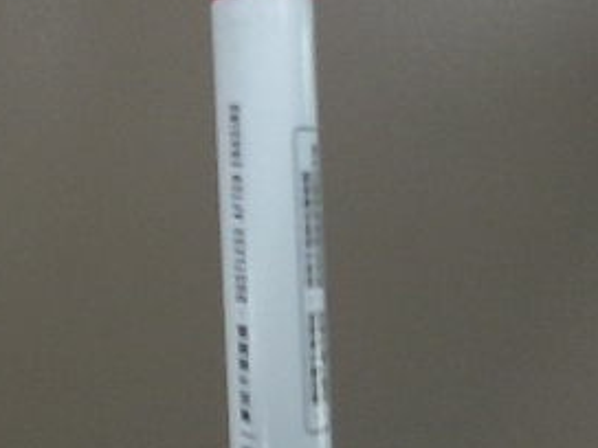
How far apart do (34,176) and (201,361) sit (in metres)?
0.083

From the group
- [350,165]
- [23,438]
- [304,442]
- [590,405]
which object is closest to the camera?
[304,442]

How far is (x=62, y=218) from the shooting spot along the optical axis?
330 millimetres

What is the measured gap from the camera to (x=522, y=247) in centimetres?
37.8

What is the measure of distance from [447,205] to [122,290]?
120mm

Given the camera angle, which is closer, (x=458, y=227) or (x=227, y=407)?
(x=227, y=407)

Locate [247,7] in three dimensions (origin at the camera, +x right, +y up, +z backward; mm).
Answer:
(-7, 29, -135)

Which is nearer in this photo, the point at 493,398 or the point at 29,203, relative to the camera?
the point at 29,203

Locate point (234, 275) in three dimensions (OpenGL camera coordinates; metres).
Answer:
(-0.009, -0.007, -0.139)

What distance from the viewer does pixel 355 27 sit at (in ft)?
1.188

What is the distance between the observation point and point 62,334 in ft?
1.082

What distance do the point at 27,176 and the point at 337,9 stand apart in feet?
0.405

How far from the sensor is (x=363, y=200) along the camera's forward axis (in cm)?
36.2

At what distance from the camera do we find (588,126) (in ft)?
1.269

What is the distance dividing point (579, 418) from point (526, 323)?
40 mm

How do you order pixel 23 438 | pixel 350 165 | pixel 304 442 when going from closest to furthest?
pixel 304 442 → pixel 23 438 → pixel 350 165

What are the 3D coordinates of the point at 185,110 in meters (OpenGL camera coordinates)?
(-0.038, 0.038, -0.343)

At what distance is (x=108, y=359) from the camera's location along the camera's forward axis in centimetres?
33.4

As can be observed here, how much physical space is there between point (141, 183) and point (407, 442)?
130 millimetres

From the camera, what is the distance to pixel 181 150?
13.47 inches

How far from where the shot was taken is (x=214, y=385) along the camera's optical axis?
1.129 ft

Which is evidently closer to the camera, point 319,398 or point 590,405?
point 319,398

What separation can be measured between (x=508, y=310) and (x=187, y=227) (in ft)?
0.397
